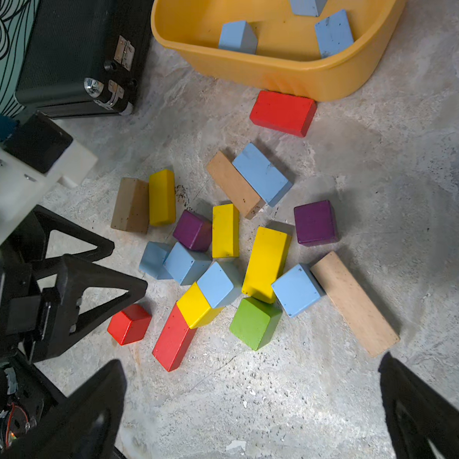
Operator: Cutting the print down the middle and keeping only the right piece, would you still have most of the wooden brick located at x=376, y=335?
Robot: Yes.
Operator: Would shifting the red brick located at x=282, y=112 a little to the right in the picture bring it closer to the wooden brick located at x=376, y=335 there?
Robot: Yes.
